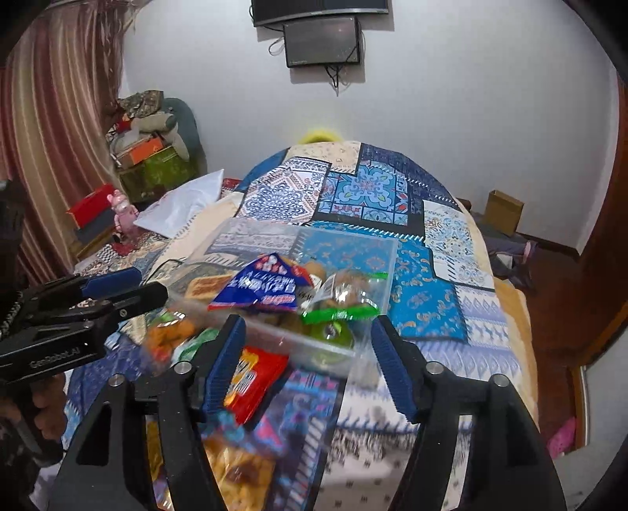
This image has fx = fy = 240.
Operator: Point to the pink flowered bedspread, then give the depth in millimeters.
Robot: This image doesn't seem to have a pink flowered bedspread in it.
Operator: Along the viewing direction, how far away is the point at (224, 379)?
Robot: Roughly 83 mm.
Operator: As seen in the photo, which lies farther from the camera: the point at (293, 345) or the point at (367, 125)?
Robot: The point at (367, 125).
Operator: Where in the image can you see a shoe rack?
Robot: This photo doesn't show any shoe rack.
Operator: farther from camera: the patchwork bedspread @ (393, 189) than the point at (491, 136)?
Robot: No.
